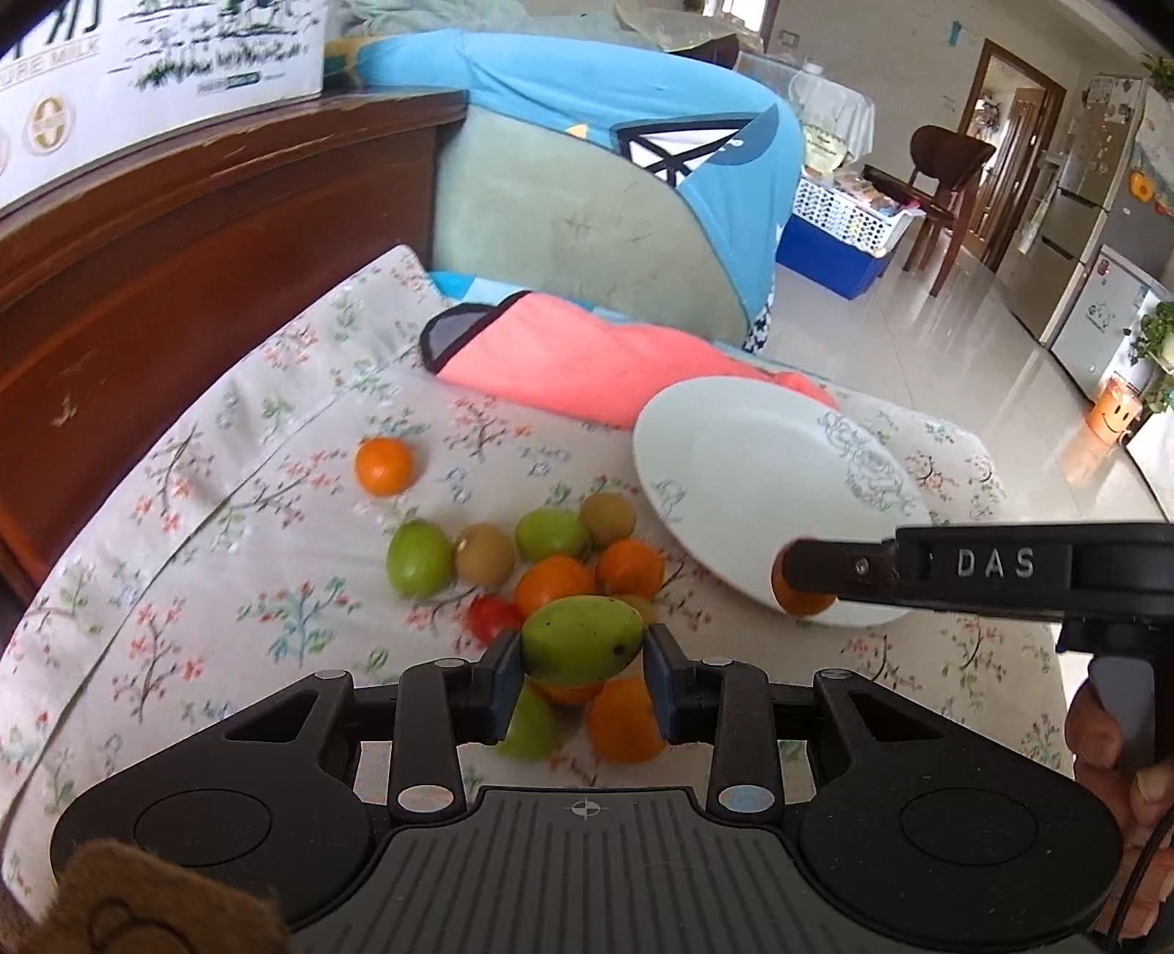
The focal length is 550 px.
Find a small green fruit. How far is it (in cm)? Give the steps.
Location: (417, 551)
Endpoints: (420, 519), (420, 597)
Apparent size = 597 - 519 = 78 px
Real size ≈ 3.4 cm
Depth = focal length · real size / apparent size = 550 · 3.4 / 78 = 24.0 cm
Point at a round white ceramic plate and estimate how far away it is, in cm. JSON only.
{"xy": [743, 468], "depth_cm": 33.0}
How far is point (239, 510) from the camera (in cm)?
24.9
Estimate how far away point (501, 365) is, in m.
0.331
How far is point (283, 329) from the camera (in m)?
0.302
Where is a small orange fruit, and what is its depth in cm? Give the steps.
Location: (629, 564)
Endpoints: (597, 564), (664, 571)
Apparent size = √((664 - 597)² + (571 - 564)²) = 67 px
Real size ≈ 3.1 cm
Depth = focal length · real size / apparent size = 550 · 3.1 / 67 = 25.4 cm
